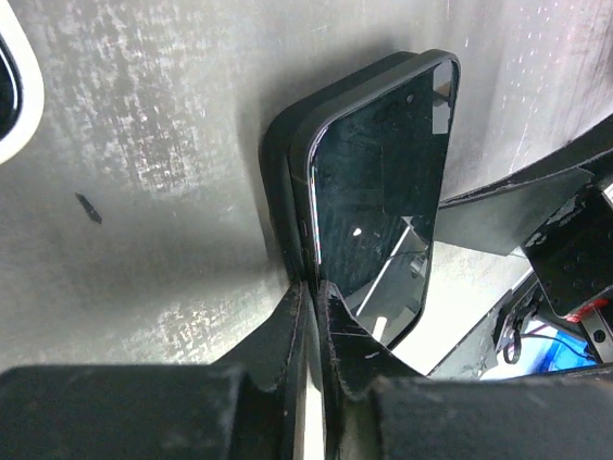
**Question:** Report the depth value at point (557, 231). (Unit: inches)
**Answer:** 8.5

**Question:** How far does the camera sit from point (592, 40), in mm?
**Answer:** 294

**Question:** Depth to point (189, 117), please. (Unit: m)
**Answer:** 0.103

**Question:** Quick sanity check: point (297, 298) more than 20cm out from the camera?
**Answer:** Nope

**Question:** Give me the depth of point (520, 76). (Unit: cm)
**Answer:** 23.2

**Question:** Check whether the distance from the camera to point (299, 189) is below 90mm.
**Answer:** Nope

